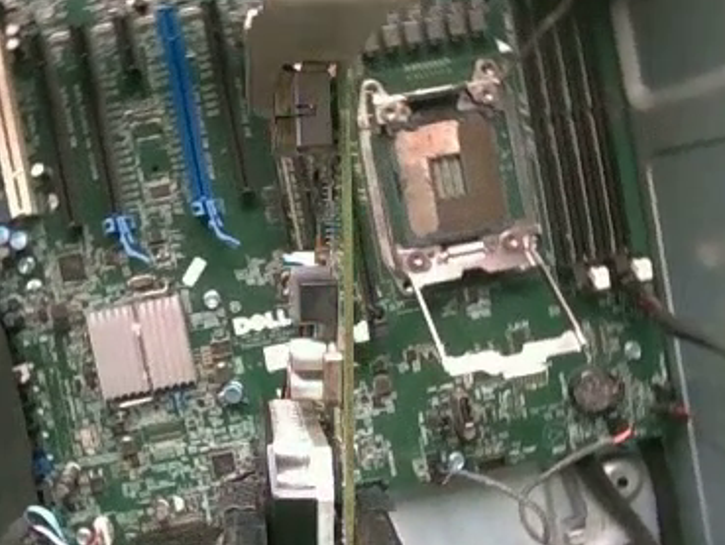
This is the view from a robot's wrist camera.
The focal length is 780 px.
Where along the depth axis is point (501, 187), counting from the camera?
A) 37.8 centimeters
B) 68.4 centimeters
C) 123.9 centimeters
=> A
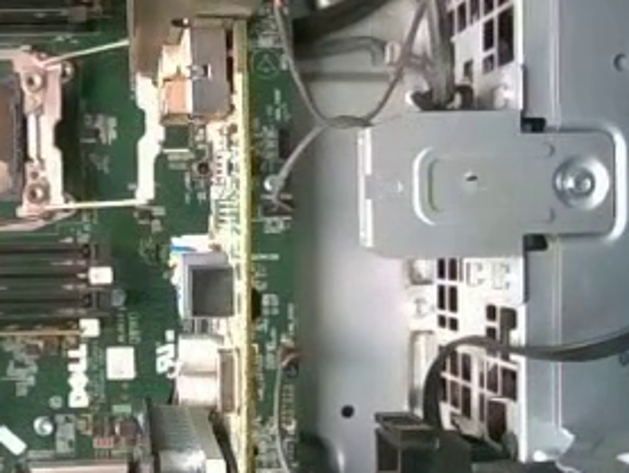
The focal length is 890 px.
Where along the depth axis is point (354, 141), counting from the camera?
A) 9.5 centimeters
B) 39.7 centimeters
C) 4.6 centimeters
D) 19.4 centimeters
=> B
